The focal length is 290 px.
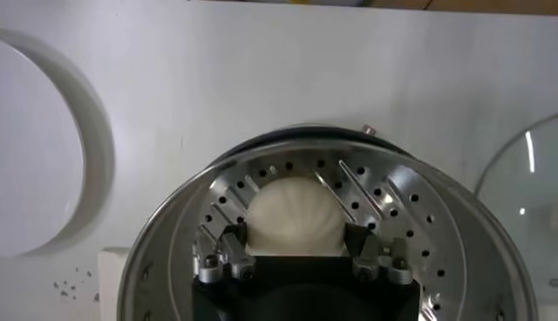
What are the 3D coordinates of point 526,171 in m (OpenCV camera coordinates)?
(0.331, 0.013, 0.384)

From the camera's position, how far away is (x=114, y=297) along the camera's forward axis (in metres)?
0.228

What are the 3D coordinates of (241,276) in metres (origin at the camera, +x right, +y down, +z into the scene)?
(-0.021, 0.059, 0.147)

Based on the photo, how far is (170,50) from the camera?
1.256ft

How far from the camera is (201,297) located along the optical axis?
5.02 inches

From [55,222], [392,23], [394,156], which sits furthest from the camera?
[55,222]

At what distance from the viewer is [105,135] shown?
1.352ft

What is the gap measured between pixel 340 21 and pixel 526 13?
23.7 centimetres

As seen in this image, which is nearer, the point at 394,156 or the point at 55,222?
the point at 394,156

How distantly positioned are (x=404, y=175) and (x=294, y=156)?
0.097 meters

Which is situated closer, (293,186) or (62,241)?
(293,186)

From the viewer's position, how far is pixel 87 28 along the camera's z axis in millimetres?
383

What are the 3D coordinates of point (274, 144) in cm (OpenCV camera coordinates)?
(-0.5, -1.1, 18.1)

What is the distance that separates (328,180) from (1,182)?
497 mm

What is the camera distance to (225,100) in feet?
1.287

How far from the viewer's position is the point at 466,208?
18.0 centimetres

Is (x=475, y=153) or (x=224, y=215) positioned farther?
(x=475, y=153)

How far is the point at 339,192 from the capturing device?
0.843 feet

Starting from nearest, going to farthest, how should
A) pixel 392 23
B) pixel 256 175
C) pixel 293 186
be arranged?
pixel 293 186 → pixel 256 175 → pixel 392 23

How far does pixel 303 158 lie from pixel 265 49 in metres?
0.197

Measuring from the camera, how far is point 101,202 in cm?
43.3

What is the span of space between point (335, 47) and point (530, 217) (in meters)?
0.357

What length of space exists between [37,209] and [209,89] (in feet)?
1.062
